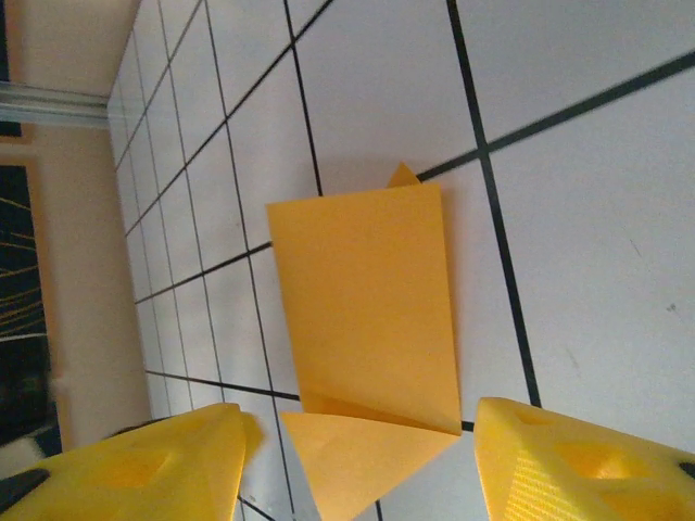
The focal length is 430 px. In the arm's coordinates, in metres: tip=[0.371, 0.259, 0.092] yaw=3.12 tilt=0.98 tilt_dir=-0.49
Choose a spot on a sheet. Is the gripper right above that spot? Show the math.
Sheet: pixel (364, 309)
Going straight down, the gripper lands at: (545, 355)
Offset right in the image ≈ -0.079 m
Offset up in the image ≈ 0.005 m
Image right, in the arm's axes = (cos(yaw), sin(yaw)) = (cos(3.12), sin(3.12)) = (-1.000, 0.022)
Image up, in the arm's axes = (-sin(yaw), cos(yaw)) = (-0.022, -1.000)
Move = offset right * image right + offset up * image up = -0.079 * (-1.000, 0.022) + 0.005 * (-0.022, -1.000) = (0.079, -0.007) m
New position = tip + move = (0.371, 0.259) + (0.079, -0.007) = (0.450, 0.252) m
Distance to move = sqrt(0.079^2 + (-0.007)^2) = 0.079 m
Lined up (within 0.02 m)? 0.079 >= 0.02, so no
